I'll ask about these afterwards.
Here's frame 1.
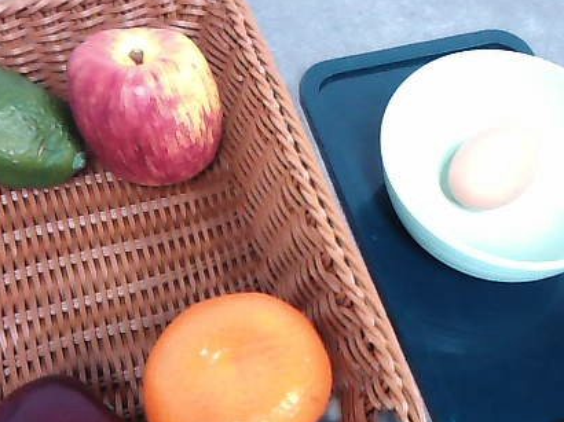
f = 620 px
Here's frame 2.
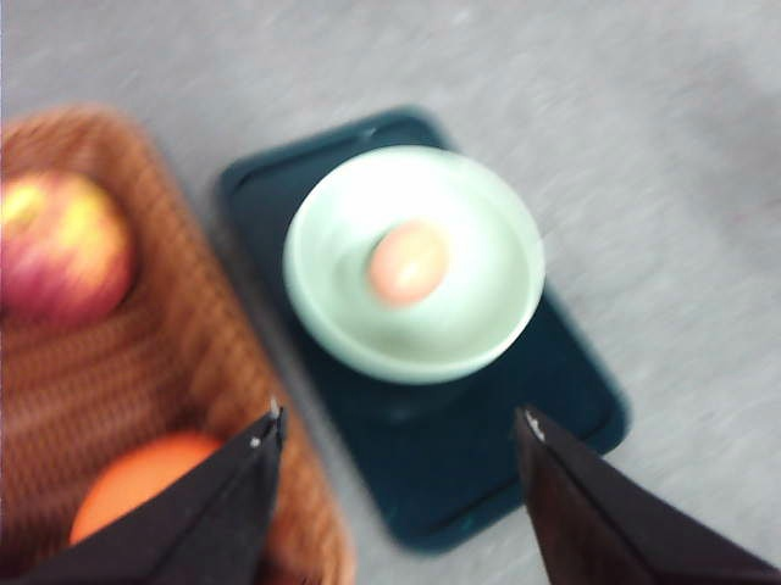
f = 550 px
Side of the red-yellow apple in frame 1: left.
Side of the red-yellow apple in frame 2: left.
